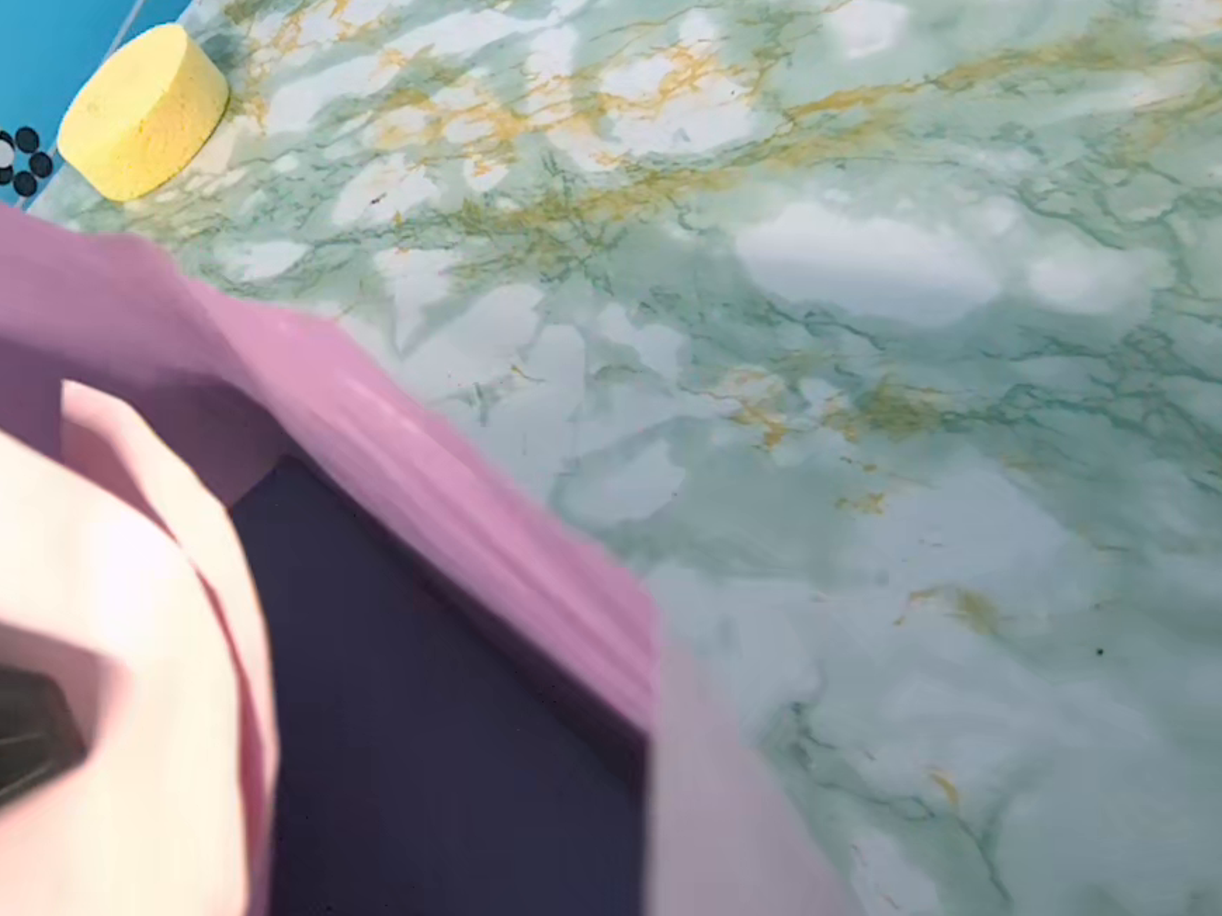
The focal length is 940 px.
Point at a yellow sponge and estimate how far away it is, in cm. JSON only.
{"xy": [148, 110], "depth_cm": 52.1}
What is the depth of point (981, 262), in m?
0.275
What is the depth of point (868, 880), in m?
0.214
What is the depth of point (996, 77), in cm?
30.4
